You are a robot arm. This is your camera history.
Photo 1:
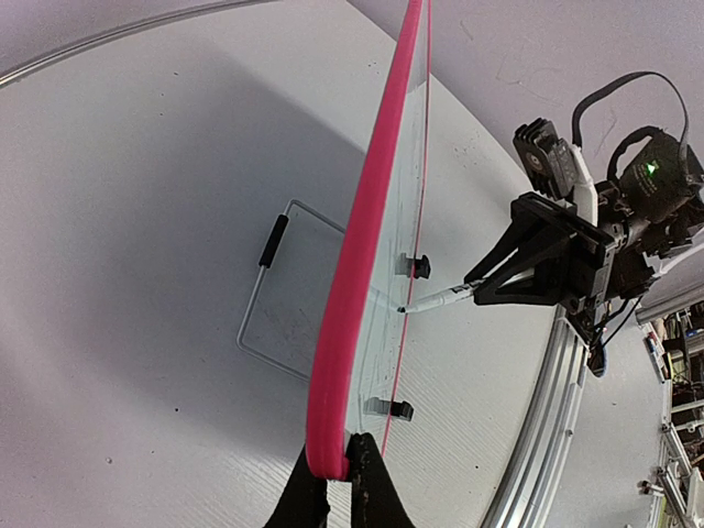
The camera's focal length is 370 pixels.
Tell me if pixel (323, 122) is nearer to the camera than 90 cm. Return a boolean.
true
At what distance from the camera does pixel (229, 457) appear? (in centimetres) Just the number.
25.0
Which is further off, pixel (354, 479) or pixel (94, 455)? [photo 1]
pixel (94, 455)
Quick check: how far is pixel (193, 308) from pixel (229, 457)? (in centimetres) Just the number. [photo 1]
12.2
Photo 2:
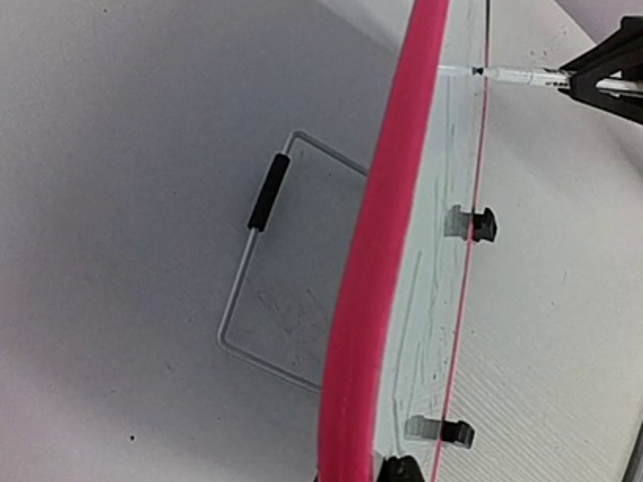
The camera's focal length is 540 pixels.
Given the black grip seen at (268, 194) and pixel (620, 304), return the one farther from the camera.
pixel (620, 304)
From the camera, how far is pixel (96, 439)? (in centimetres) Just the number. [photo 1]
20.8
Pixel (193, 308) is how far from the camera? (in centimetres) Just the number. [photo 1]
28.5
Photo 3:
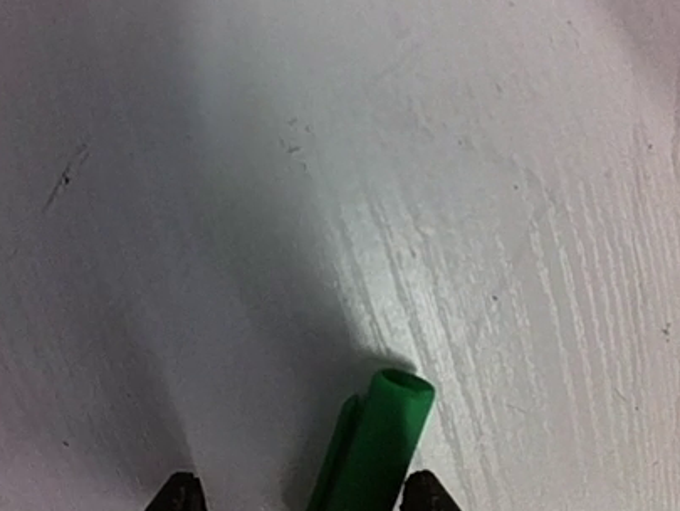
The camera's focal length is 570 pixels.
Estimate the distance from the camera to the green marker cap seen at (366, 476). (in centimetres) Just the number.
9.7
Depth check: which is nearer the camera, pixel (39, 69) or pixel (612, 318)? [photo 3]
pixel (39, 69)
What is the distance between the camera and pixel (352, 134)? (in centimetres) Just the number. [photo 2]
38.9
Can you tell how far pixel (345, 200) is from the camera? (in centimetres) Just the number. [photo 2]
36.6
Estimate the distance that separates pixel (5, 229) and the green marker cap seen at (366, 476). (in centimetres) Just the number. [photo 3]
7.6
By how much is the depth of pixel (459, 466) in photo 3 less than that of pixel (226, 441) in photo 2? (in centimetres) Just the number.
17.3
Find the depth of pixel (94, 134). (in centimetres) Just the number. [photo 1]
29.6
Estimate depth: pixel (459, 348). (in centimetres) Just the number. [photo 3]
10.1
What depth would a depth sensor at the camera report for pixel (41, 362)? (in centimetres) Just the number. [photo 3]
9.0
